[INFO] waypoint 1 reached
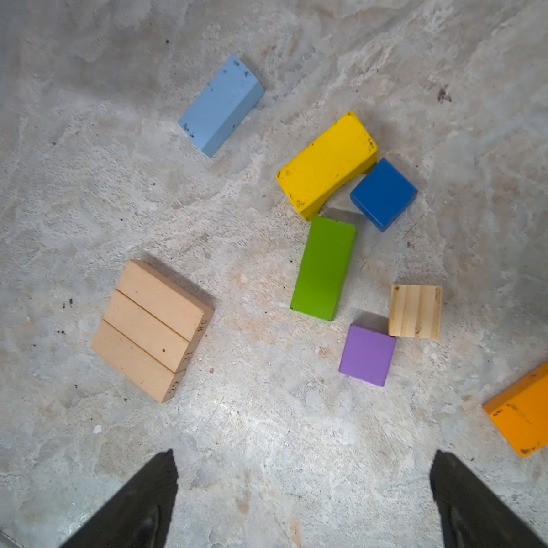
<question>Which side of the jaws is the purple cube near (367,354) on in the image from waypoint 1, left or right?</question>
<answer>Right.</answer>
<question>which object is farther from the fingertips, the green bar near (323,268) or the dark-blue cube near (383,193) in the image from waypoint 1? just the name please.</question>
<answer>The dark-blue cube.</answer>
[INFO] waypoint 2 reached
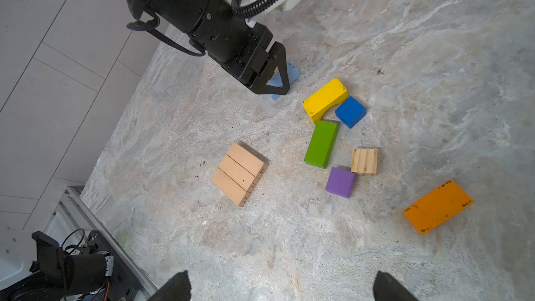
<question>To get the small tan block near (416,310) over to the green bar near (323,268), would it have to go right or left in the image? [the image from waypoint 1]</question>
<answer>Left.</answer>
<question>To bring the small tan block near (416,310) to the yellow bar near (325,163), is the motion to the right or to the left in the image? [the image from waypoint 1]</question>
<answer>Left.</answer>
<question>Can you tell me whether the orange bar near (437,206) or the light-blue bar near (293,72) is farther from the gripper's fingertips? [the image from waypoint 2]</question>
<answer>The light-blue bar.</answer>
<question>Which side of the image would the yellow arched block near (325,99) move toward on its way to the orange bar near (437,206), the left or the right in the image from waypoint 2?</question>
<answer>Right.</answer>
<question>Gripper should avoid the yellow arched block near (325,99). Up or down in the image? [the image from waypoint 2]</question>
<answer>Down.</answer>
